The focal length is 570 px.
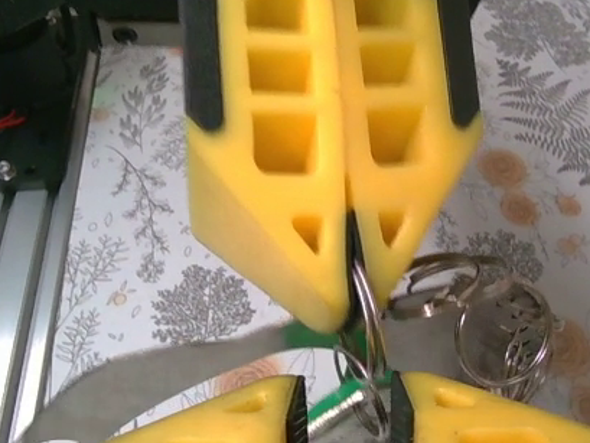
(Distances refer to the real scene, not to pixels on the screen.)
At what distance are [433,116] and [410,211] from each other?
17mm

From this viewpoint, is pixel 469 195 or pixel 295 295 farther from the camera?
pixel 469 195

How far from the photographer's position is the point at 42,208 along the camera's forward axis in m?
0.41

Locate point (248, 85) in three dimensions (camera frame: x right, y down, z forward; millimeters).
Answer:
(-7, -22, 89)

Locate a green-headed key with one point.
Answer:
(342, 403)

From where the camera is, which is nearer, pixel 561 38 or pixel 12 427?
pixel 12 427

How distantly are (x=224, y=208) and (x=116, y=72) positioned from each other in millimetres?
445

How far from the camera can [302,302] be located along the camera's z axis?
0.315ft

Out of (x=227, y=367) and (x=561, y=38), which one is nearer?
(x=227, y=367)

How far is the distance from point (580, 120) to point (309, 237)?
0.45m

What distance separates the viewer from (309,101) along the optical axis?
9.1 centimetres

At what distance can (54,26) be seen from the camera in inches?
19.58

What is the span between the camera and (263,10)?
0.10 m

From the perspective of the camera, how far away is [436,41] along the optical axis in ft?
0.32

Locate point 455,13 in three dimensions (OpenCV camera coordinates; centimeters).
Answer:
(2.9, -3.8, 9.8)

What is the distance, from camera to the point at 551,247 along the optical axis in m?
0.39

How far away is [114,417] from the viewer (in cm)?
32.8
